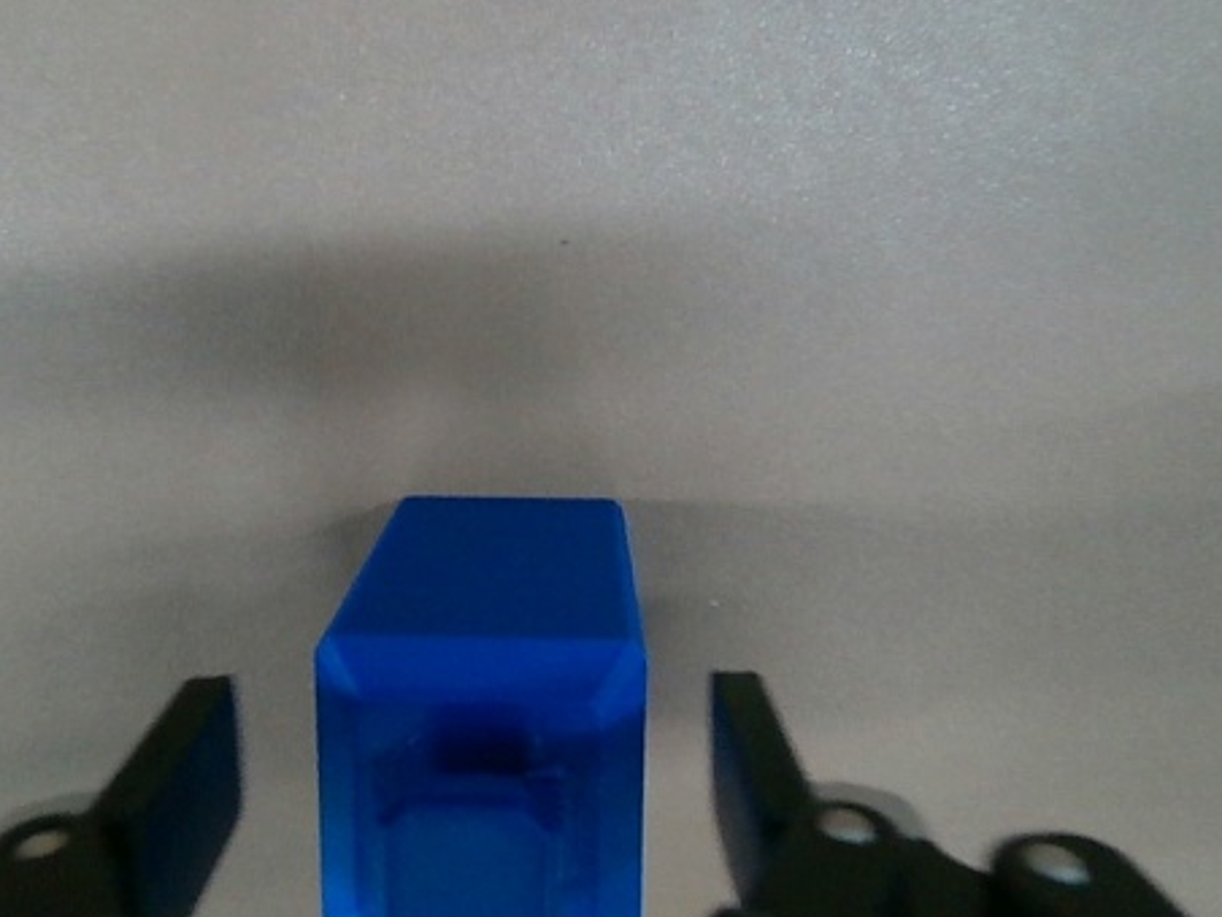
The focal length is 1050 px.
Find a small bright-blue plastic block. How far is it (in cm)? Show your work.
Pixel: (477, 664)
Edge pixels: (320, 727), (644, 727)
Size in pixels = 644 − 320 = 324 px
Actual size ≈ 4.5 cm
Depth = focal length × actual size / size in pixels = 1050 × 4.5 / 324 = 14.6 cm
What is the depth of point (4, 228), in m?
0.20
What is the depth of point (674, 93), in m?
0.20
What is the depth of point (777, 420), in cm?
20.4
